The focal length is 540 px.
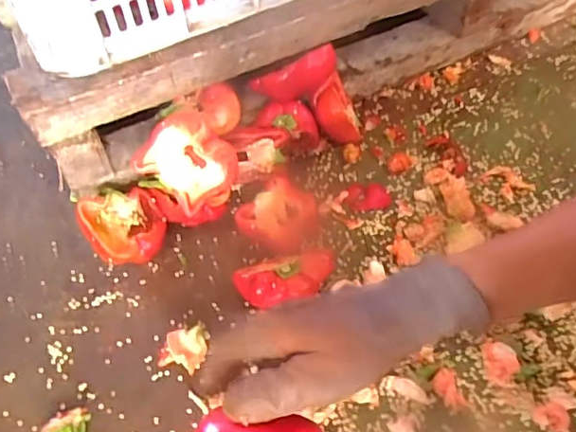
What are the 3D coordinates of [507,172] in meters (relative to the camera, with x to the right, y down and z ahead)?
(0.257, -0.050, 0.634)

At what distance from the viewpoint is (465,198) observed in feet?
1.953

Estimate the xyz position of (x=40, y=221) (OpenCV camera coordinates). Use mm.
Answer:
(-287, 6, 619)

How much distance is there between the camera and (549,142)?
2.201ft

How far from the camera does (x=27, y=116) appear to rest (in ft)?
1.650

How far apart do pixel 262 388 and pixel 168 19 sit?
1.266 ft

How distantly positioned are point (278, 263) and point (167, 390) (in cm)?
16.0

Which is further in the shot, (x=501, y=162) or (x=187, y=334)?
(x=501, y=162)

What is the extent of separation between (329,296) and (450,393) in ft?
0.747

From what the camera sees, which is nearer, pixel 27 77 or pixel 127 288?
pixel 27 77

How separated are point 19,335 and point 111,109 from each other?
247 mm

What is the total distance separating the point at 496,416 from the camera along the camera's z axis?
47.3cm

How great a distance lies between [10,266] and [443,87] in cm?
58.7

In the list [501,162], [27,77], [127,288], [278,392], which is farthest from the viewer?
[501,162]

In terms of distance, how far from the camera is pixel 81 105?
51.4 centimetres

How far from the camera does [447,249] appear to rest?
57.1 cm

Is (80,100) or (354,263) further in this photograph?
(354,263)

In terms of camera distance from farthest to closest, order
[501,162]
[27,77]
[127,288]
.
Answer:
[501,162] > [127,288] > [27,77]

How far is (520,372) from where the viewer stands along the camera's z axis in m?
0.490

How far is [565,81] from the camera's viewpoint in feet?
2.407

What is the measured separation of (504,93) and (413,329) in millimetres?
526

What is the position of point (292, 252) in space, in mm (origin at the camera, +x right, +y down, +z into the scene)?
(5, 39, 578)

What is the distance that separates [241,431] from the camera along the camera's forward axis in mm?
312
